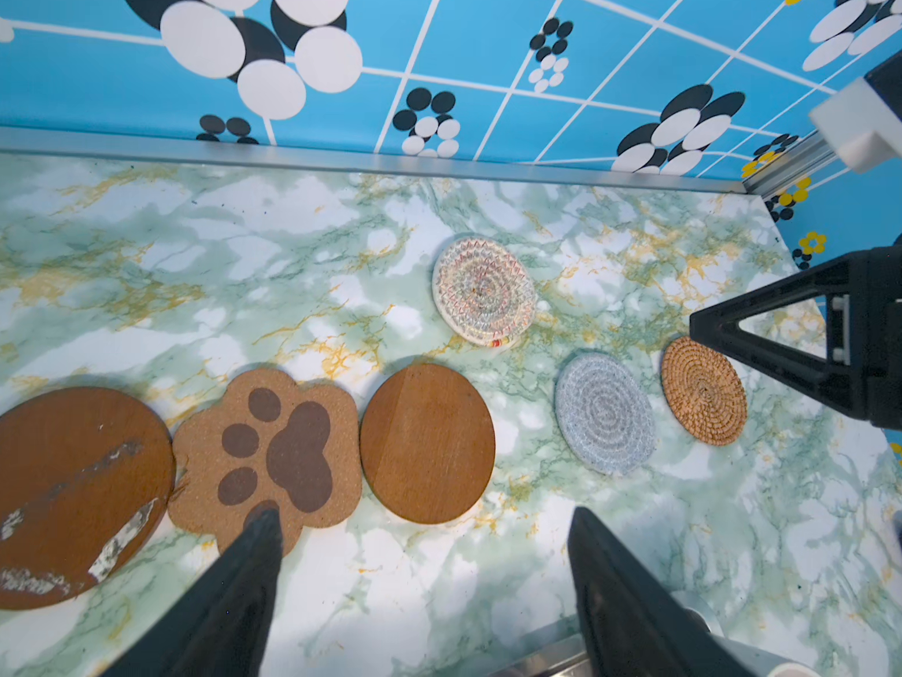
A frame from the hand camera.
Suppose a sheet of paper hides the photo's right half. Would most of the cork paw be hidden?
no

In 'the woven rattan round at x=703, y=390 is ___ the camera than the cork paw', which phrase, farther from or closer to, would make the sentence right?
farther from

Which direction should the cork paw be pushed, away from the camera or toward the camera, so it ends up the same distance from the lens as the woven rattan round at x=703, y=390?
away from the camera

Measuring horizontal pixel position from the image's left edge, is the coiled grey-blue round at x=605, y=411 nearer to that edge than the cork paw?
no

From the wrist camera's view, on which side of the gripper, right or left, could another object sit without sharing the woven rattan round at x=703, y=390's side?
left

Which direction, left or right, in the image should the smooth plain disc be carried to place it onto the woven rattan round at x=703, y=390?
right

